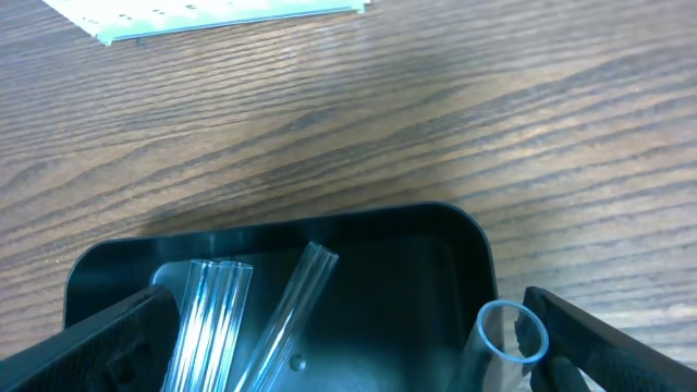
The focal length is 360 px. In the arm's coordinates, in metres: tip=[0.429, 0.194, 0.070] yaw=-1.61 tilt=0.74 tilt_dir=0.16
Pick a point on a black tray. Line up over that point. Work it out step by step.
Black tray: at (359, 245)
Where the gripper would land: (377, 298)
Error right in the image ≈ -0.009 m
Error up in the image ≈ 0.027 m
Image right, in the arm's axes = (cos(yaw), sin(yaw)) = (cos(-1.61), sin(-1.61)) = (-0.039, -0.999)
Image up, in the arm's axes = (-sin(yaw), cos(yaw)) = (0.999, -0.039)
Move = error right × image right + error up × image up = -0.009 × (-0.039, -0.999) + 0.027 × (0.999, -0.039) = (0.027, 0.008) m
Goal = tip + move = (0.429, 0.194) + (0.027, 0.008) = (0.456, 0.202) m
Distance to move = √(0.027² + 0.008²) = 0.028 m
Lined up before moving (within 0.02 m)? 0.028 ≥ 0.02, so no
